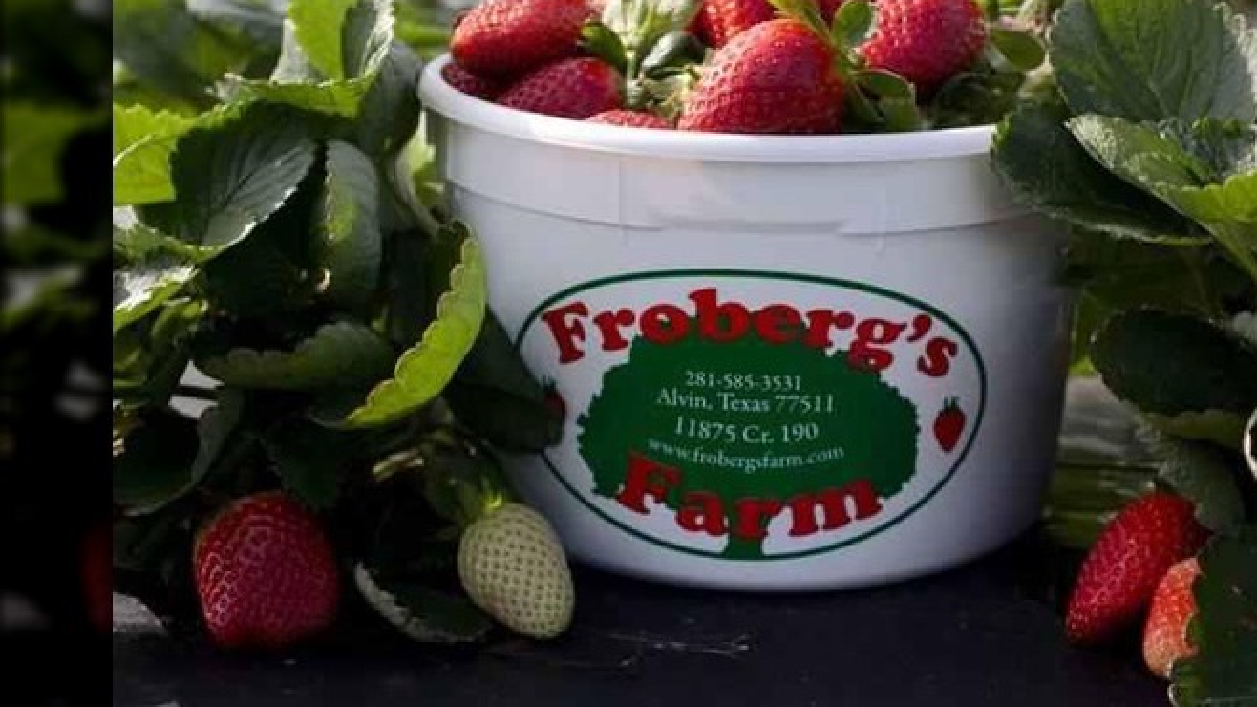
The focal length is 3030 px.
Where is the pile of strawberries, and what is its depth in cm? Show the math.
Location: (736, 31)
Opposite edges: (455, 37), (1028, 25)
Size in the image = √((1028 - 455)² + (37 - 25)²) = 573 px
Physical size ≈ 16.3 cm
Depth = focal length × physical size / size in the image = 3030 × 16.3 / 573 = 86.2 cm
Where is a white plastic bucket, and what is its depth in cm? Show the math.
Location: (768, 339)
Opposite edges: (453, 207), (1049, 453)
Size in the image = √((1049 - 453)² + (453 - 207)²) = 645 px
Physical size ≈ 18.1 cm
Depth = focal length × physical size / size in the image = 3030 × 18.1 / 645 = 85.0 cm
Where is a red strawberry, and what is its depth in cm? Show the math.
Location: (768, 85)
Opposite edges: (684, 102), (835, 71)
Size in the image = √((835 - 684)² + (102 - 71)²) = 154 px
Physical size ≈ 4.2 cm
Depth = focal length × physical size / size in the image = 3030 × 4.2 / 154 = 82.6 cm
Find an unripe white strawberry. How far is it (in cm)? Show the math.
Location: (518, 572)
Opposite edges: (484, 518), (556, 635)
Size in the image = √((556 - 484)² + (635 - 518)²) = 137 px
Physical size ≈ 3.7 cm
Depth = focal length × physical size / size in the image = 3030 × 3.7 / 137 = 81.8 cm
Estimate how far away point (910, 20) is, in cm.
84.7
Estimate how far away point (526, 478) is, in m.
0.890
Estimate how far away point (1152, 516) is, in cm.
82.4
